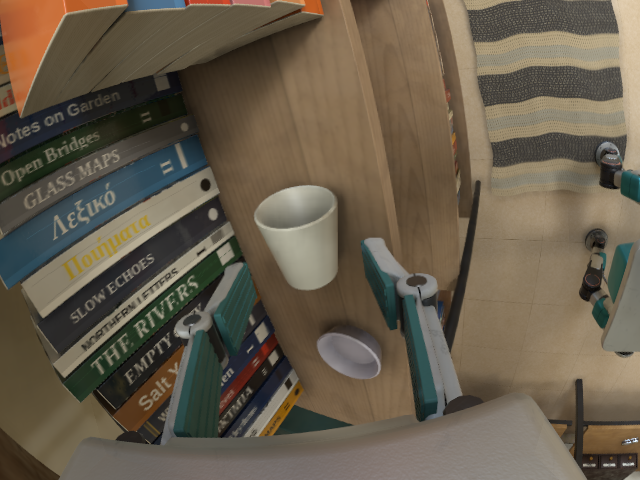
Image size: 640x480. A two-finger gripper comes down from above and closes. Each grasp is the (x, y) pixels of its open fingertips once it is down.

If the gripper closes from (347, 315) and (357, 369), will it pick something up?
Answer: Yes

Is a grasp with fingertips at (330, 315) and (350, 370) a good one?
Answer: Yes

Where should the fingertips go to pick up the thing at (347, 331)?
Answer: [[317, 325], [392, 365]]

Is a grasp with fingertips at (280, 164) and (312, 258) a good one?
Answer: No

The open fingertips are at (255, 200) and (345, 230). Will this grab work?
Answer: Yes

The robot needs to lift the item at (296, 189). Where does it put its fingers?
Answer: [[253, 222], [356, 256]]

